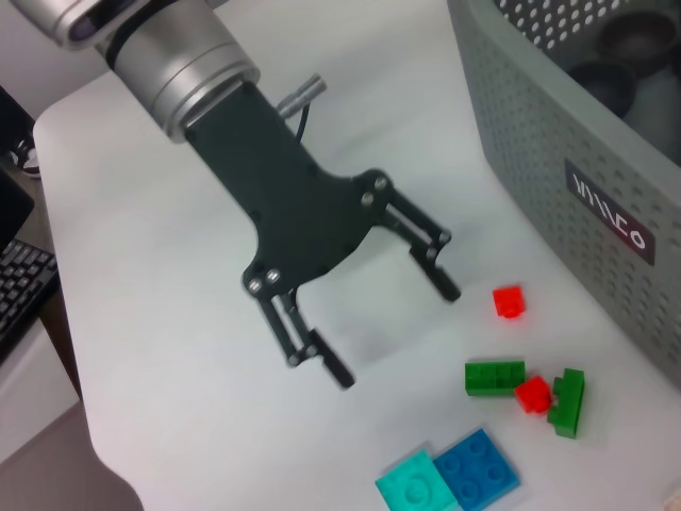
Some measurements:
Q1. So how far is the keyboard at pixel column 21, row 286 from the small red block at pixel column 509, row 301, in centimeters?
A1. 63.8

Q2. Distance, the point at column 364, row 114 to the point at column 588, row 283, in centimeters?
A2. 23.1

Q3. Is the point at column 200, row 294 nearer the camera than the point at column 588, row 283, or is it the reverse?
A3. point at column 588, row 283

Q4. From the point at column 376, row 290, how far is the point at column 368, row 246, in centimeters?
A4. 3.5

